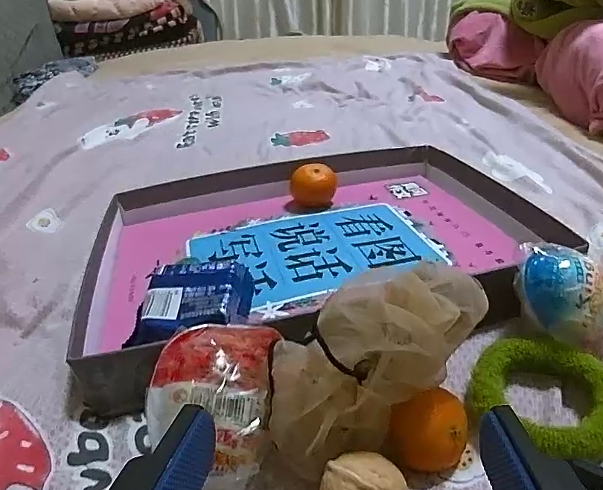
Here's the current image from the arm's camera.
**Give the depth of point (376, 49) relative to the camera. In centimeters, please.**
~127.5 cm

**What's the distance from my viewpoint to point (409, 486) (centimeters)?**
~16.6 cm

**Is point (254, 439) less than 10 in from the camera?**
Yes

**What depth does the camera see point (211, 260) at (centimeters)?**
~32.4 cm

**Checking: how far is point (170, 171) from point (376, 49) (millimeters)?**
~1004 mm

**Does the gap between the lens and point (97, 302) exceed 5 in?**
Yes

